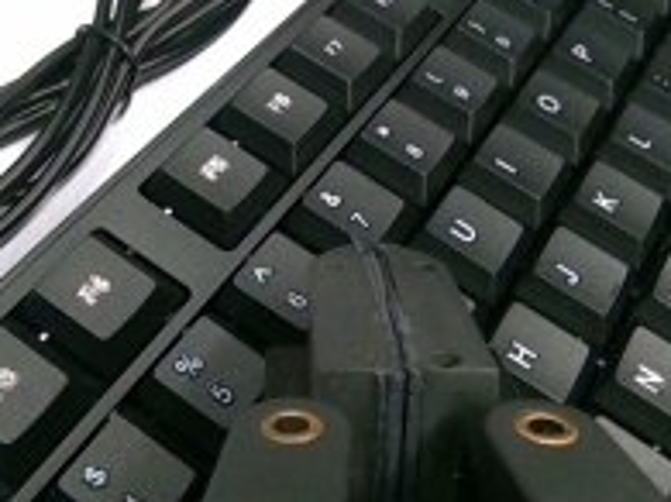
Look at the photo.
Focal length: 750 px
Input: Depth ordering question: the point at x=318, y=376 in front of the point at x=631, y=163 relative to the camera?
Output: yes
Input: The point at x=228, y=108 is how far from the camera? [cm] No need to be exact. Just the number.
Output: 13
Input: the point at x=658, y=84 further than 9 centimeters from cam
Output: yes
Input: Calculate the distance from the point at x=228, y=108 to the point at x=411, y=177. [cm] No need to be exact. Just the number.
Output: 3
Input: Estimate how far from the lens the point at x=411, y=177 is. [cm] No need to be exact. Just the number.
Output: 13
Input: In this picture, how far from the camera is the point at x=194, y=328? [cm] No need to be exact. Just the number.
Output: 11
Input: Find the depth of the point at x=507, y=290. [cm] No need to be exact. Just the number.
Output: 13
